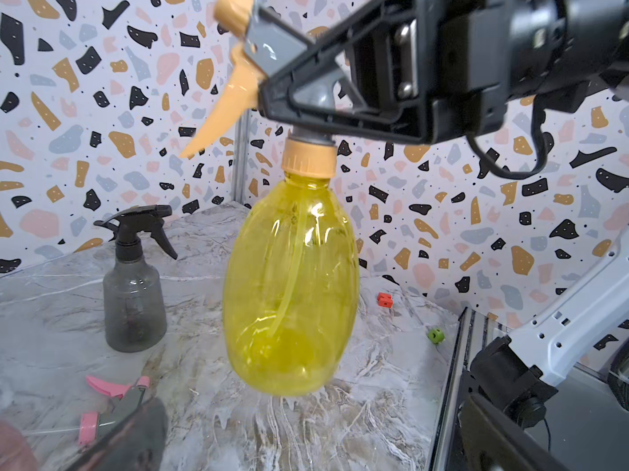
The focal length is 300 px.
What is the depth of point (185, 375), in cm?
42.8
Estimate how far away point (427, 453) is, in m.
0.41
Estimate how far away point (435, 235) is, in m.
0.69
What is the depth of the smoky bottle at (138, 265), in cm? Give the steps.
Physical size ~ 19.6 cm
Edge pixels: (133, 207), (146, 349)
Apparent size = sqrt((146 - 133)**2 + (349 - 207)**2) = 143 px
Depth = focal length * physical size / apparent size = 300 * 19.6 / 143 = 41.1 cm
